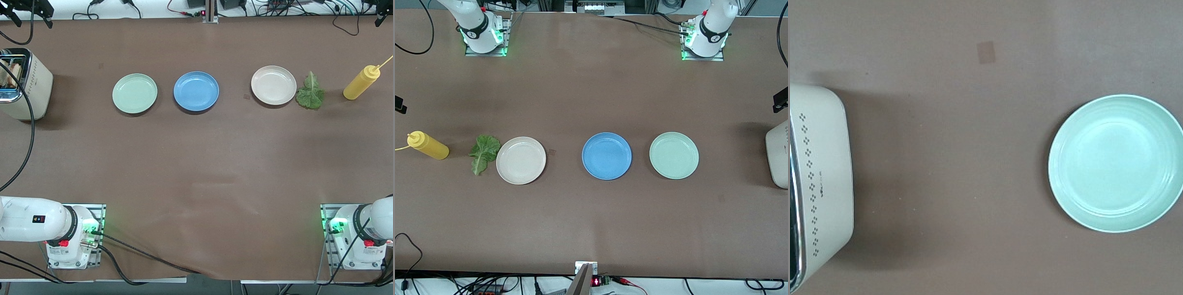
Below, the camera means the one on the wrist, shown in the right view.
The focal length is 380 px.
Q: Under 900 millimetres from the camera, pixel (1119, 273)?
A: Yes
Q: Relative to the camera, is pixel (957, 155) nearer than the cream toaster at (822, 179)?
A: No
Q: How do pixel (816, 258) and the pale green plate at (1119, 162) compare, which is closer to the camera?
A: Pixel (816, 258)
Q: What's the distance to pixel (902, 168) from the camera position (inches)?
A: Approximately 22.1 inches
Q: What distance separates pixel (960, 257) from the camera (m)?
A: Approximately 0.573 metres
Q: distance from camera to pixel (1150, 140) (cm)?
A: Approximately 55.2 centimetres
